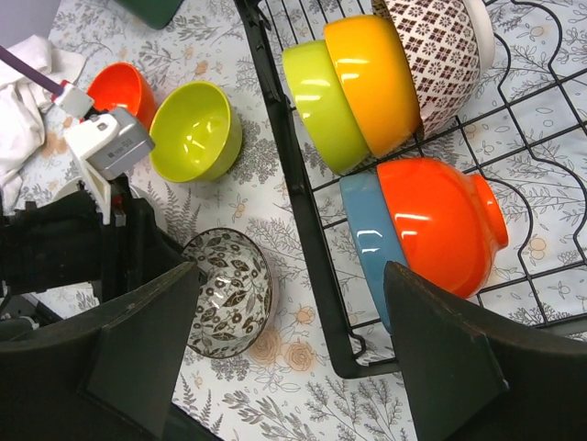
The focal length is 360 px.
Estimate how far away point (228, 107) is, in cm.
36.1
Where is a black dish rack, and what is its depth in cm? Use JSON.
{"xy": [260, 23], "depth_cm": 37.9}
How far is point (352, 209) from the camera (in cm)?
21.8
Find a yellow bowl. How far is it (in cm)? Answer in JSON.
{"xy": [196, 129], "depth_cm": 42.8}
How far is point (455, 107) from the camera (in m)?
0.248
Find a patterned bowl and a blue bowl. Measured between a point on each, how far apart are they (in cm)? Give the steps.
Patterned bowl: pixel (237, 300), depth ≈ 37.0 cm
Blue bowl: pixel (376, 239), depth ≈ 20.7 cm
Offset in the image plane ≈ 12.7 cm
Depth offset = 37.0 - 20.7 = 16.3 cm
Straight-line distance = √(offset in the image plane² + depth offset²) = √(12.7² + 16.3²) = 20.7 cm
